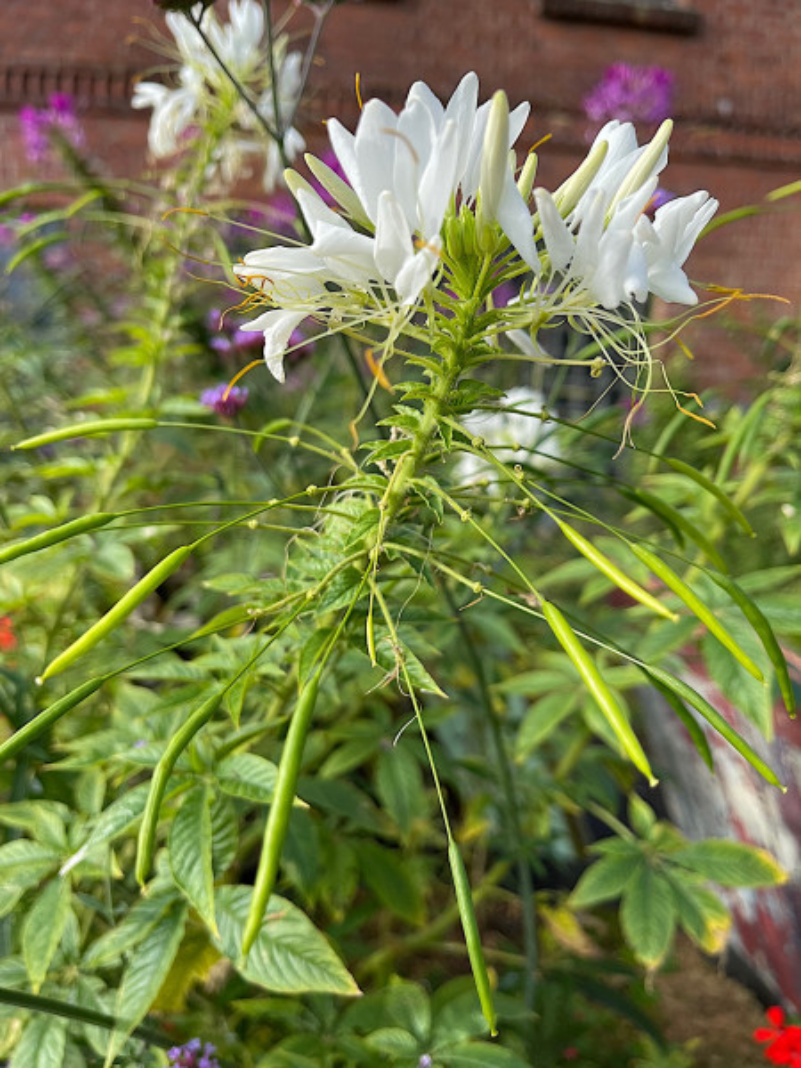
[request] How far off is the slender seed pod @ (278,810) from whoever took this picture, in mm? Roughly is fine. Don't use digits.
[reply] Two hundred sixty-two millimetres.
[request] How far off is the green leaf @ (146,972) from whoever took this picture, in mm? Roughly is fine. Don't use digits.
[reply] Three hundred seventy-six millimetres.
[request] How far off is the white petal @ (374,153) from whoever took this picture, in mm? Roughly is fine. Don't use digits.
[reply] Two hundred ninety-five millimetres.
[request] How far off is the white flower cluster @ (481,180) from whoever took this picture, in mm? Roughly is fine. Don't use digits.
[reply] Two hundred ninety-nine millimetres.
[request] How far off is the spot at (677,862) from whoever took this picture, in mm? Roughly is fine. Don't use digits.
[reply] Five hundred twenty-nine millimetres.
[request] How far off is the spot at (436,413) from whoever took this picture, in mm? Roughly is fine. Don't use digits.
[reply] Three hundred thirty-eight millimetres.
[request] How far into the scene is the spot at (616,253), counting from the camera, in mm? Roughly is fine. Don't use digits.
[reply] Two hundred ninety-four millimetres.
